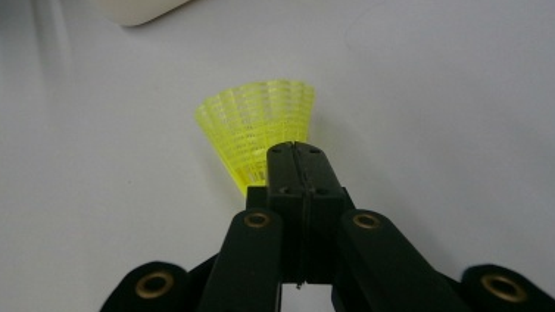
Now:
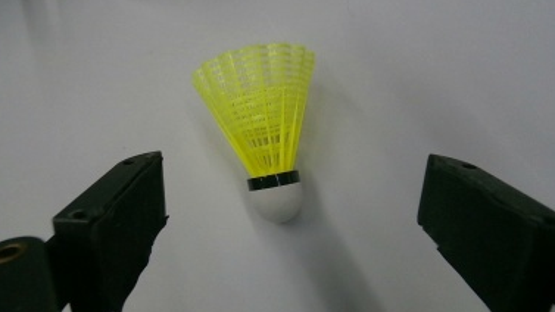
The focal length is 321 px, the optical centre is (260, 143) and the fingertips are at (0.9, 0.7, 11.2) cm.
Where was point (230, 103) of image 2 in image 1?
[232, 138]
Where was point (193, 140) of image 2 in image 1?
[197, 174]
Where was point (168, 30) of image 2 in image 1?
[174, 67]
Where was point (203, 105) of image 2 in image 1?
[207, 139]
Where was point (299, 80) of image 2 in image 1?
[299, 114]
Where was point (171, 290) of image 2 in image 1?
out of view
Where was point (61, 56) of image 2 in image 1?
[71, 94]
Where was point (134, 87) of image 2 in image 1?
[140, 123]
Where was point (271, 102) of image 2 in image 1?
[272, 136]
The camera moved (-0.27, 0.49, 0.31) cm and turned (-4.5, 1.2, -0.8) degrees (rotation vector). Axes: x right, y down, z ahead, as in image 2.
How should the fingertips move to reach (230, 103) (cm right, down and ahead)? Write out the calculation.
In image 1: (232, 138)
Lens distortion: small
With the camera's turn undone = (232, 138) rotated by (4.5, -1.2, 0.8) degrees = (225, 112)
Disparity in y = 112 − 103 = 9 px, too small to triangulate
Depth ≈ 15.5 cm
Right of the camera = (x − centre x) × depth ÷ focal length = (230 − 260) × 15.5 ÷ 321 = -1.4 cm
Down from the camera = (y − centre y) × depth ÷ focal length = (103 − 143) × 15.5 ÷ 321 = -1.9 cm
Offset = (right, down, depth) − fingertips = (-1.4, -1.9, 15.5) − (0.9, 0.7, 11.2) = (-2.3, -2.6, 4.3) cm
If I closed now, would that point be between the fingertips? no
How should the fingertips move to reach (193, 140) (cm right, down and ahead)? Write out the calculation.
In image 1: (197, 174)
Lens distortion: small
With the camera's turn undone = (197, 174) rotated by (4.5, -1.2, 0.8) degrees = (190, 148)
Disparity in y = 148 − 140 = 8 px, too small to triangulate
Depth ≈ 19.7 cm
Right of the camera = (x − centre x) × depth ÷ focal length = (193 − 260) × 19.7 ÷ 321 = -4.1 cm
Down from the camera = (y − centre y) × depth ÷ focal length = (140 − 143) × 19.7 ÷ 321 = -0.2 cm
Offset = (right, down, depth) − fingertips = (-4.1, -0.2, 19.7) − (0.9, 0.7, 11.2) = (-5.0, -0.9, 8.5) cm
If I closed now, would that point be between the fingertips? no
